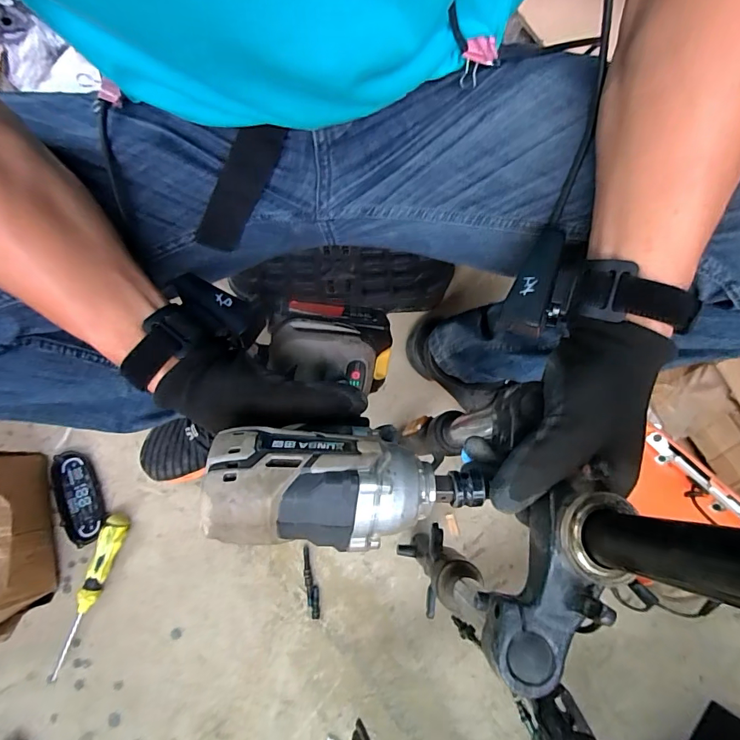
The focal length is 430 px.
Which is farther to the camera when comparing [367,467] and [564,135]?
[564,135]

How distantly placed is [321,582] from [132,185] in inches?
20.08

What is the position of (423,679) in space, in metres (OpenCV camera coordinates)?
(0.071, 0.407, 0.569)

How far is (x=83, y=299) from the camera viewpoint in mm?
267

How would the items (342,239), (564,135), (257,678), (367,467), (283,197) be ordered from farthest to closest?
(257,678)
(342,239)
(283,197)
(564,135)
(367,467)

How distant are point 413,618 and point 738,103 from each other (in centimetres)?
60.0

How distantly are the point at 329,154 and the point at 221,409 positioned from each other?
19.8cm

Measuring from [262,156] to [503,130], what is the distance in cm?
17.8

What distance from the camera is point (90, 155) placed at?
30.8 centimetres

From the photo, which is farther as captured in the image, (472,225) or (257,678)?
(257,678)

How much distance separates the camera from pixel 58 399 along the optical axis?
15.22 inches

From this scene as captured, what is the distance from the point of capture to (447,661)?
57.4 centimetres

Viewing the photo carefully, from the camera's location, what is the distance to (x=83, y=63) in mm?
753

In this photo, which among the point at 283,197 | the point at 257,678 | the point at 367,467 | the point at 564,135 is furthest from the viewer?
the point at 257,678

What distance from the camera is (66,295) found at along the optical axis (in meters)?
0.27

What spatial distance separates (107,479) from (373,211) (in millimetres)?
539

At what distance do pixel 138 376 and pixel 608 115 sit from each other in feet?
1.09

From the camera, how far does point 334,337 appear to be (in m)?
0.37

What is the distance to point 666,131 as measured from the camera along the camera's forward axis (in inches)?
9.00

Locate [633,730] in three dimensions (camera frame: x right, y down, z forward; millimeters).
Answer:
(333, 456, 547)

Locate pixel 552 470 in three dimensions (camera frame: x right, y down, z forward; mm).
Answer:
(104, 57, 247)

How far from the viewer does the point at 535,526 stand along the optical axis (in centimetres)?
25.9

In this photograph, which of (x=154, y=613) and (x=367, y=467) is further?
(x=154, y=613)
